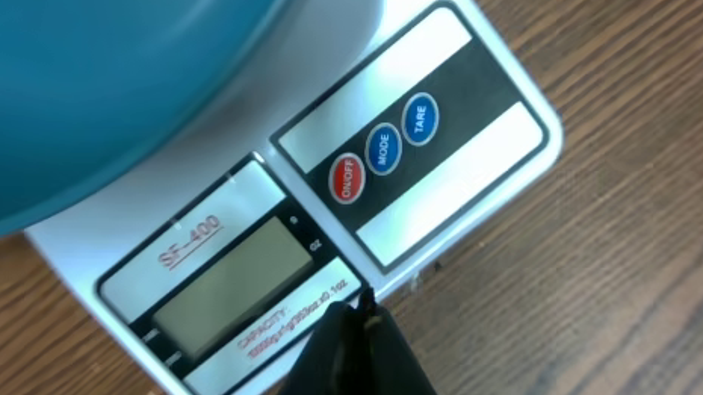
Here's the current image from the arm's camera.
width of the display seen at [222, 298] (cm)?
about 2.1 centimetres
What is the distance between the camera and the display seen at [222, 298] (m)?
about 0.154 metres
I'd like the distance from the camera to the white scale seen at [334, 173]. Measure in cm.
about 15.1 centimetres
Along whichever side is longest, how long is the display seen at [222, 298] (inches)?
about 2.0 inches
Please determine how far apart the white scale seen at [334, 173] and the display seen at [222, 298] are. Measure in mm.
about 53 millimetres
